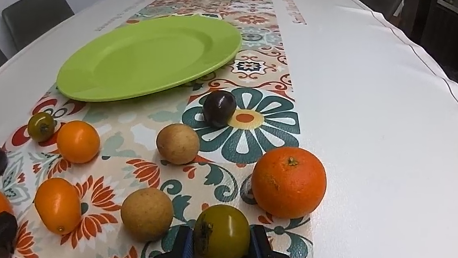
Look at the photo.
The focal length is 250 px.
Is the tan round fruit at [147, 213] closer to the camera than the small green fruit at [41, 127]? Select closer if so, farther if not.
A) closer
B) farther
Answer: A)
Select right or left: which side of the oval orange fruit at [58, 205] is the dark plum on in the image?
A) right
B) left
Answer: A)
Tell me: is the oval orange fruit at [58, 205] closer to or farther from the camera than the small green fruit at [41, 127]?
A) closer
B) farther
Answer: A)
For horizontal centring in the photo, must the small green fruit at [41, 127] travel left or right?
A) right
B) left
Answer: A)
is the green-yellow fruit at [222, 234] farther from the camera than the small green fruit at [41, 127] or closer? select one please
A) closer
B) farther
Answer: A)
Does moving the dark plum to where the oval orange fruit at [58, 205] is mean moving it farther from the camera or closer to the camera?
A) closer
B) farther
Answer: A)
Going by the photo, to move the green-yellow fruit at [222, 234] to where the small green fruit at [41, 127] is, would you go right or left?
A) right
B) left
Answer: B)
